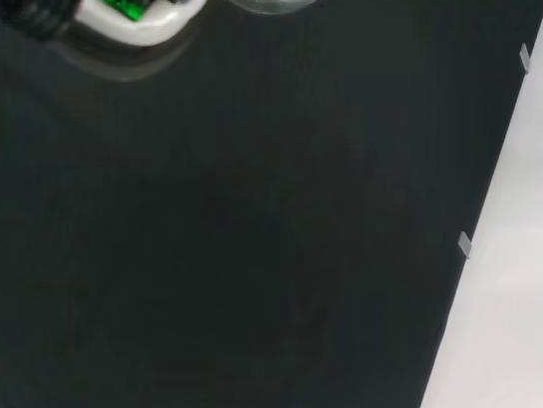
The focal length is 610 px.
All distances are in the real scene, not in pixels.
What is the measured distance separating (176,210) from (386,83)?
284 mm

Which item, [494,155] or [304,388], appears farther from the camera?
[494,155]

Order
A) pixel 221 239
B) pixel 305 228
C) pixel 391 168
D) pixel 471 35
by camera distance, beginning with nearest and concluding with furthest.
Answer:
pixel 221 239
pixel 305 228
pixel 391 168
pixel 471 35

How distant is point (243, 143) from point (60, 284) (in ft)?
0.55

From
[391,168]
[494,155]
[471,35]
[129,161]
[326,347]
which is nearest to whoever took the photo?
[129,161]

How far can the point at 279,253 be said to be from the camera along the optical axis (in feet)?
1.63

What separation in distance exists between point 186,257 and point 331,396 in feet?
0.81

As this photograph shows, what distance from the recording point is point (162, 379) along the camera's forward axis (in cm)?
41.2

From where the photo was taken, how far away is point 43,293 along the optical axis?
33.9 centimetres

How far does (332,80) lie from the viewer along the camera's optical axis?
0.53 meters

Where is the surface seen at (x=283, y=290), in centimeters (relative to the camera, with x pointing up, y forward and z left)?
(-7.2, 50.5, -1.0)

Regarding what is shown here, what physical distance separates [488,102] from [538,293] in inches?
9.98

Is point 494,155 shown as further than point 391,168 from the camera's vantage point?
Yes

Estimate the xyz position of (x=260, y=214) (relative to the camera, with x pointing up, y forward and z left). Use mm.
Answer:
(-9, 472, 9)

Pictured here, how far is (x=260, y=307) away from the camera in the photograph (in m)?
0.48

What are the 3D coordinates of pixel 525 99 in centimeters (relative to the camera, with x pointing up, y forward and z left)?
(14.6, 85.5, -35.5)

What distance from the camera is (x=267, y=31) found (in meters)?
0.46

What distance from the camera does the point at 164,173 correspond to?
396mm

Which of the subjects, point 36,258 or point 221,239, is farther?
point 221,239

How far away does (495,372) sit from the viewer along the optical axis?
2.354 feet

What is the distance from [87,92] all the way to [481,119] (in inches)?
22.85

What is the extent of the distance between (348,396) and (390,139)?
261 mm

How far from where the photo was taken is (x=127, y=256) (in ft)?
1.25
